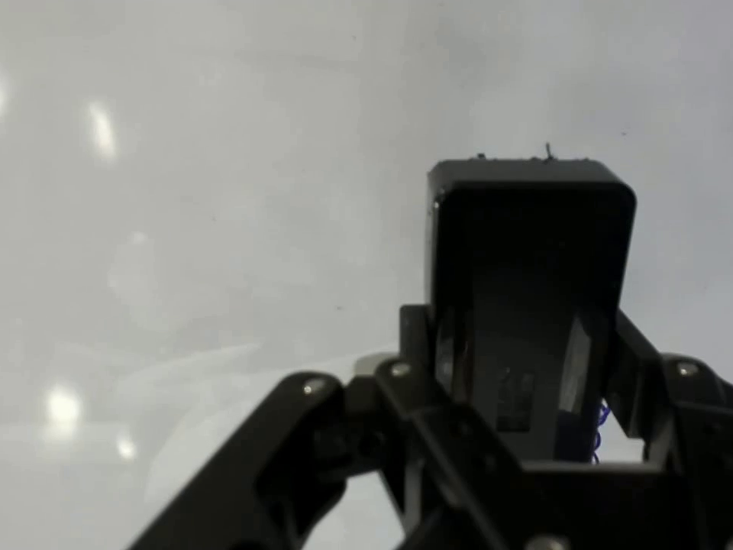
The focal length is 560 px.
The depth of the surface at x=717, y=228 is 0.318m.
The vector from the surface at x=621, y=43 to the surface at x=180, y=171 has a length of 0.247m.
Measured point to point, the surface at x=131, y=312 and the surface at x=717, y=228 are 0.326m apart.
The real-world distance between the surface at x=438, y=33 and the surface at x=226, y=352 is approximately 0.200m.
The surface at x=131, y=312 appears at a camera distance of 0.279m.
